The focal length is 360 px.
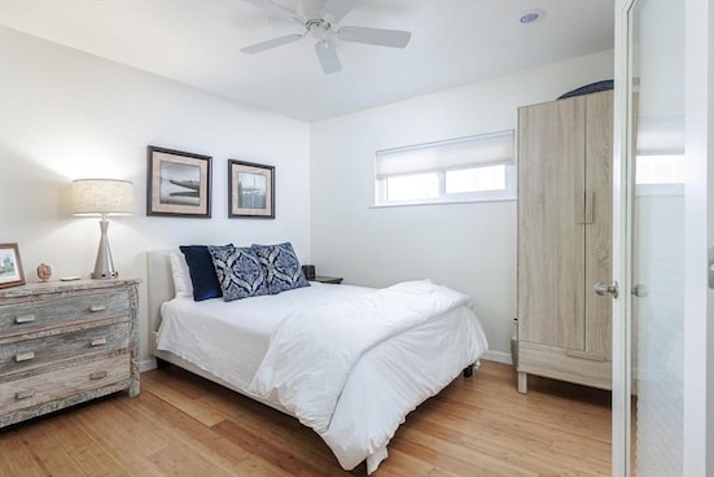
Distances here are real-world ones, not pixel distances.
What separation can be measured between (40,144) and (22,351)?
1.41m

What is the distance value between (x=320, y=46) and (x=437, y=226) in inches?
78.2

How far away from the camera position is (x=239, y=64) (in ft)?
9.63

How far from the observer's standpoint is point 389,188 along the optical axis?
4063 mm

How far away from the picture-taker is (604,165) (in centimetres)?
236

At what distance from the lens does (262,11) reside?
227cm

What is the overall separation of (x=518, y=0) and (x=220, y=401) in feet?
10.4

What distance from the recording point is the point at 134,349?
253cm

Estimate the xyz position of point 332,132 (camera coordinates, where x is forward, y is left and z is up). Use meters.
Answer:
(4.41, 0.30, 1.28)

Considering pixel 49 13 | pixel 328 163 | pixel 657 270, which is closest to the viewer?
pixel 657 270

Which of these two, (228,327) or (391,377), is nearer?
(391,377)

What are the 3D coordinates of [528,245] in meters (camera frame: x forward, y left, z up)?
(2.63, -1.21, -0.05)

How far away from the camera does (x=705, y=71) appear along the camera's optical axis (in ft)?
2.41

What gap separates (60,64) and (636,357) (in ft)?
12.1

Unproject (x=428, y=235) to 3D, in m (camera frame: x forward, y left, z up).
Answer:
(3.65, -0.70, 0.03)

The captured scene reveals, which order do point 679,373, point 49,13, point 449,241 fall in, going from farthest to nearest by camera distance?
point 449,241
point 49,13
point 679,373

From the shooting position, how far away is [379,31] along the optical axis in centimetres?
212

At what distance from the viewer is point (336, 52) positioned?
257 centimetres

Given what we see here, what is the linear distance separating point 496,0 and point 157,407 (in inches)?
130

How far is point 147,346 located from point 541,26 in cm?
382

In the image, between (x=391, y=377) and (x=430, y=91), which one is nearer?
(x=391, y=377)

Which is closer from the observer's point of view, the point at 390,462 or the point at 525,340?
the point at 390,462

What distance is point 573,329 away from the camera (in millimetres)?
2441
